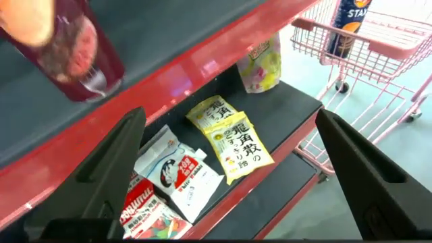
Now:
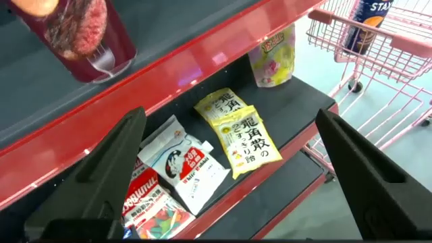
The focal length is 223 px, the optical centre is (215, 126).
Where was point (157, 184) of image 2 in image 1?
[153, 194]
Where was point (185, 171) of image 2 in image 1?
[180, 179]
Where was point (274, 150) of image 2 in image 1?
[266, 154]
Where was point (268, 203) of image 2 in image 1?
[264, 206]
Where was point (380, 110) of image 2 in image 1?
[367, 108]
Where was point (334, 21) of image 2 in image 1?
[315, 27]
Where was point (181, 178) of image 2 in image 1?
[176, 187]
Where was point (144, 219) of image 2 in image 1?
[142, 230]
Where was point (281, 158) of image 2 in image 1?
[273, 161]
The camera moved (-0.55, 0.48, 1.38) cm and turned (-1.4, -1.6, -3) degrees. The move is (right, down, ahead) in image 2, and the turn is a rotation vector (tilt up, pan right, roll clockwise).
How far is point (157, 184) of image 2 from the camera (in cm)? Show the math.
In image 1: (153, 194)
Lens distortion: small
Corrected for the turn = (153, 194) rotated by (1.4, 1.6, 3) degrees = (157, 184)
Shift in x = 157 - 157 = 0 px, too small to triangulate
Depth ≈ 53.5 cm
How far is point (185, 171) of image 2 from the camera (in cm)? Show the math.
In image 1: (180, 179)
Lens distortion: small
Corrected for the turn = (180, 179) rotated by (1.4, 1.6, 3) degrees = (184, 171)
Shift in x = 184 - 185 = -1 px, too small to triangulate
Depth ≈ 55.7 cm
